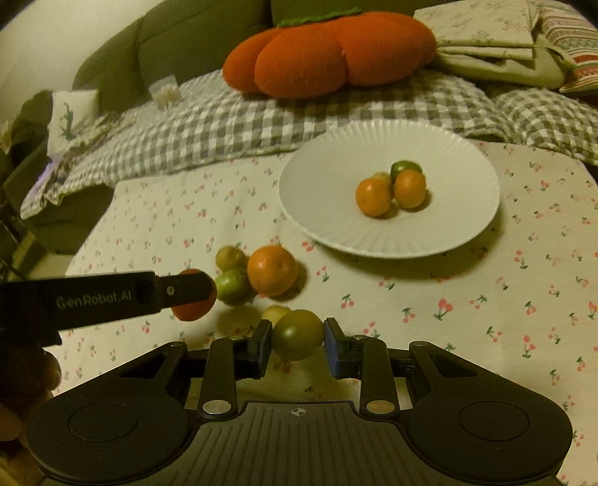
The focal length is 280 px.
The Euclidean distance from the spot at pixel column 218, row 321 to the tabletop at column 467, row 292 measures 206 millimeters.
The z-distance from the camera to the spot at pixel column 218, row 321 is 229 millimeters.
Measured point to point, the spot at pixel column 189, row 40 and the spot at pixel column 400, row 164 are 922 millimeters apart.
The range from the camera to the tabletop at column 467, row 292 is 188 millimeters.
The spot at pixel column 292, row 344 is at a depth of 130 millimeters.
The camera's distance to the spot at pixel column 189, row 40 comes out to 687 millimeters.
